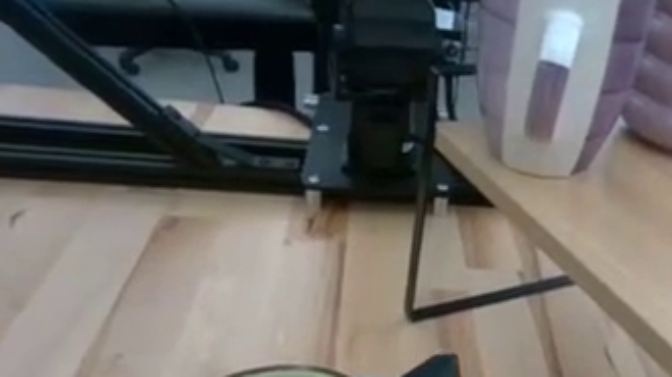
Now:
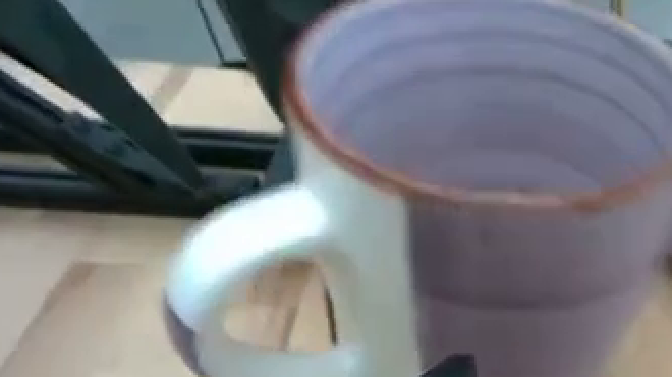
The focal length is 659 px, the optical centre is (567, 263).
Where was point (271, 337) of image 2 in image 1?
[331, 260]
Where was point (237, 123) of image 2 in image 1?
[269, 133]
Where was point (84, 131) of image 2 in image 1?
[175, 117]
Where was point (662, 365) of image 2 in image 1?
[634, 168]
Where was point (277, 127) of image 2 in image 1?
[299, 139]
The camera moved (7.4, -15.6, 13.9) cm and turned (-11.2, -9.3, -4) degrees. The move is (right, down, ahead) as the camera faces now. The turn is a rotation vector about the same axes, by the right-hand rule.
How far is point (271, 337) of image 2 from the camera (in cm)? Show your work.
Match in image 1: (331, 260)
Lens distortion: small
Corrected for the turn = (331, 260) rotated by (11.2, 9.3, 4) degrees = (448, 120)
Parallax in y = 120 − 337 = -217 px
Pixels from centre = 120 − 263 = -143 px
Depth = (focal length × move down − pixels from centre × move ahead) ÷ parallax = (659 × (-15.6) − (-143) × 13.9) ÷ (-217) = (-10280.4 − (-1987.7)) ÷ (-217) = -8292.7 ÷ (-217) = 38.2 cm
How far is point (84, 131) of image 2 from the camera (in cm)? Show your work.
Match in image 1: (175, 117)
Lens distortion: small
Corrected for the turn = (175, 117) rotated by (11.2, 9.3, 4) degrees = (303, -32)
Parallax in x = 303 − 84 = 219 px
Pixels from centre = 303 − 567 = -264 px
Depth = (focal length × move right − pixels from centre × move ahead) ÷ parallax = (659 × 7.4 − (-264) × 13.9) ÷ 219 = (4876.6 − (-3669.6)) ÷ 219 = 8546.2 ÷ 219 = 39.0 cm
